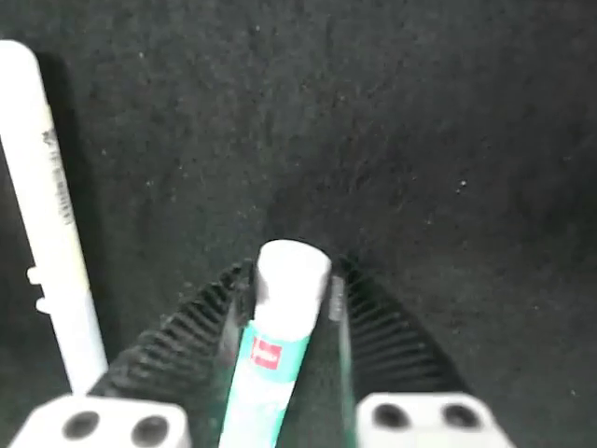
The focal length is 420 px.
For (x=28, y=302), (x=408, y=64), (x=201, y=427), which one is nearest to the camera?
(x=201, y=427)

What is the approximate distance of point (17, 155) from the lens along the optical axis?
0.117 metres

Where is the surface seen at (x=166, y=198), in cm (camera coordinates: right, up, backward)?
(-3.8, 0.6, -12.7)

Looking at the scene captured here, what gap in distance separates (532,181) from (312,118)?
62 mm

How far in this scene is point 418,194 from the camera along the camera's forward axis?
0.392 ft

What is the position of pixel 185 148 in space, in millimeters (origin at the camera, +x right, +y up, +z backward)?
(-31, 20, -121)

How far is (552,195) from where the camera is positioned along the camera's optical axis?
116mm

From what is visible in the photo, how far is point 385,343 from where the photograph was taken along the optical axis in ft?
0.316

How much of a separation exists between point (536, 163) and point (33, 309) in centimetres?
16.6

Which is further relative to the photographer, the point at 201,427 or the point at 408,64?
the point at 408,64

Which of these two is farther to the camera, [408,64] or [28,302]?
[28,302]

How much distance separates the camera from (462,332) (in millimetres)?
136

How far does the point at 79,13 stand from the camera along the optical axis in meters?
0.109

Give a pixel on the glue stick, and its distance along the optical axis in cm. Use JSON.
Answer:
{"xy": [270, 372], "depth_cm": 12.8}

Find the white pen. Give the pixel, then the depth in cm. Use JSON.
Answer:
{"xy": [51, 215], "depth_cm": 12.4}

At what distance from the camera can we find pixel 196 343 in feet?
0.317

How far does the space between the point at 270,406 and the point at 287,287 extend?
0.138 feet

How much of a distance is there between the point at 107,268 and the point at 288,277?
6.2 centimetres

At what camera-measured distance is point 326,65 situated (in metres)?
0.109
